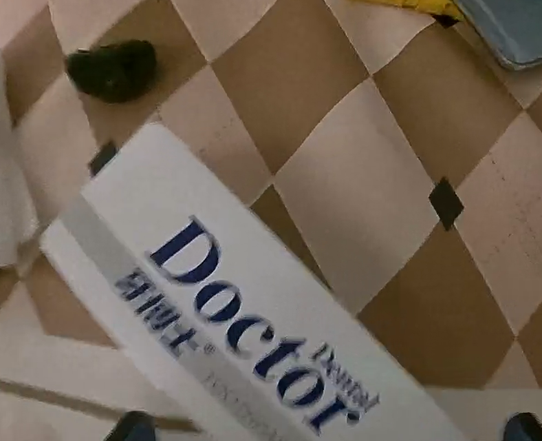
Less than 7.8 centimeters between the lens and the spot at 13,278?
nope
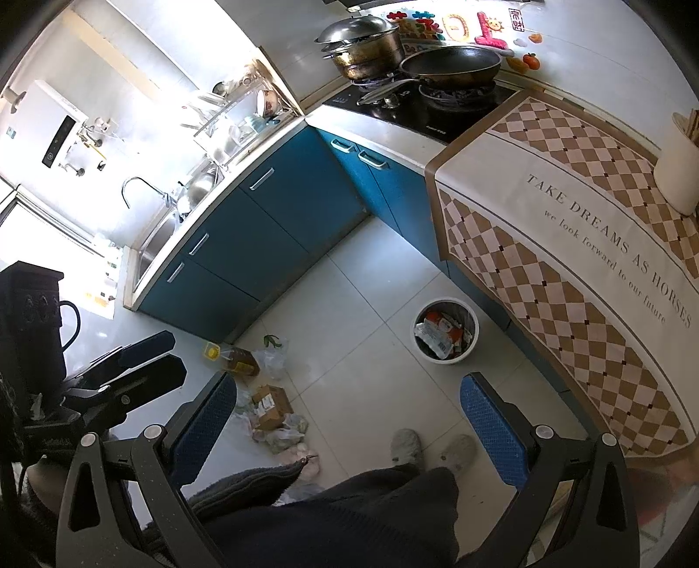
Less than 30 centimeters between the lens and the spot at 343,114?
nope
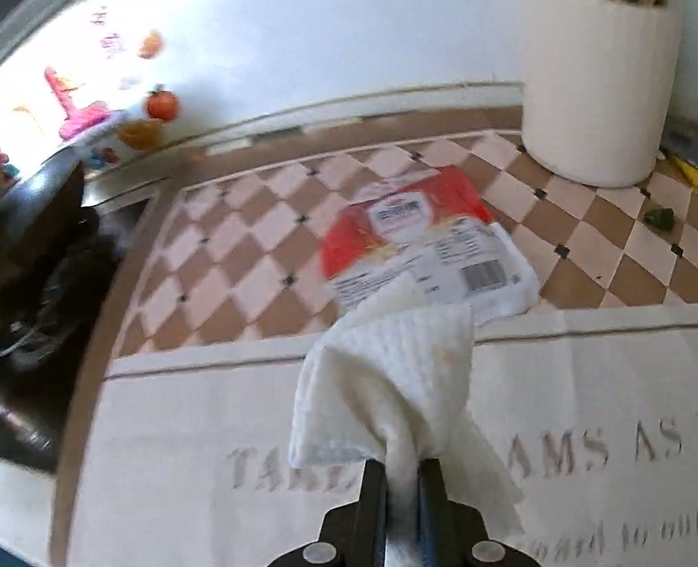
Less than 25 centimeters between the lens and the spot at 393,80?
nope
